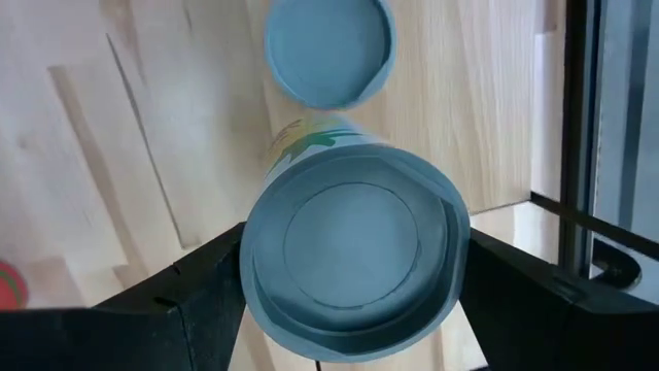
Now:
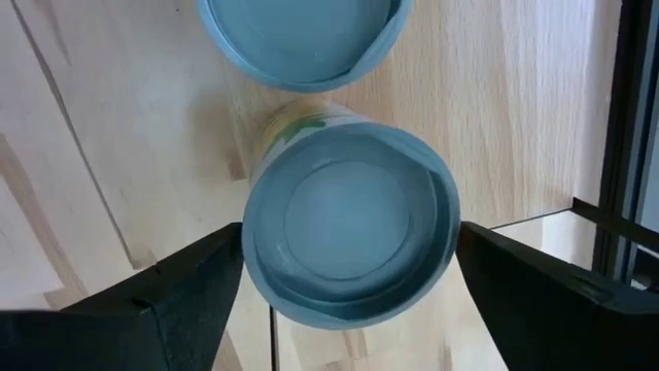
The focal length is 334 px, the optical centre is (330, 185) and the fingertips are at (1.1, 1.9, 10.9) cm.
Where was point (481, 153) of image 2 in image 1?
[455, 151]
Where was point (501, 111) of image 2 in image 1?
[469, 121]
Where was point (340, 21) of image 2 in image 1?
[349, 61]
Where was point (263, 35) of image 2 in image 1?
[297, 69]
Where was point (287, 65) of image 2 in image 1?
[315, 92]
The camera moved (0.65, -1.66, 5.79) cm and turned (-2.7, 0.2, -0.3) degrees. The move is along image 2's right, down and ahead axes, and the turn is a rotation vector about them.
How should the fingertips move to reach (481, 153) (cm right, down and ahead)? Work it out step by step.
Same point in image 1: (455, 151)
Lens distortion: small
Corrected for the turn = (455, 151) rotated by (2.7, -0.2, 0.3) degrees = (455, 136)
Shift in x = 455 − 481 = -26 px
Pixels from centre = 455 − 330 = 125 px
Depth = (focal length × move right − pixels from centre × move ahead) / shift = (334 × 0.65 − 125 × 5.79) / (-26) = (217.1 − 723.75) / (-26) = -506.65 / (-26) = 19.5 cm
Right of the camera = (x − centre x) × depth / focal length = (481 − 330) × 19.5 / 334 = 8.8 cm
Down from the camera = (y − centre y) × depth / focal length = (153 − 185) × 19.5 / 334 = -1.9 cm
Offset = (right, down, depth) − fingertips = (8.8, -1.9, 19.5) − (1.1, 1.9, 10.9) = (7.7, -3.8, 8.6) cm
Would closing now pinch that exact spot? no
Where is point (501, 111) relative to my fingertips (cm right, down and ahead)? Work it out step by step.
Same point in image 1: (469, 121)
Lens distortion: small
Corrected for the turn = (469, 121) rotated by (2.7, -0.2, 0.3) degrees = (469, 105)
Shift in x = 469 − 501 = -32 px
Pixels from centre = 469 − 330 = 139 px
Depth = (focal length × move right − pixels from centre × move ahead) / shift = (334 × 0.65 − 139 × 5.79) / (-32) = (217.1 − 804.81) / (-32) = -587.71 / (-32) = 18.4 cm
Right of the camera ≈ 9.6 cm
Down from the camera ≈ -4.1 cm
Offset = (right, down, depth) − fingertips = (9.6, -4.1, 18.4) − (1.1, 1.9, 10.9) = (8.5, -6.0, 7.5) cm
Would closing now pinch that exact spot? no
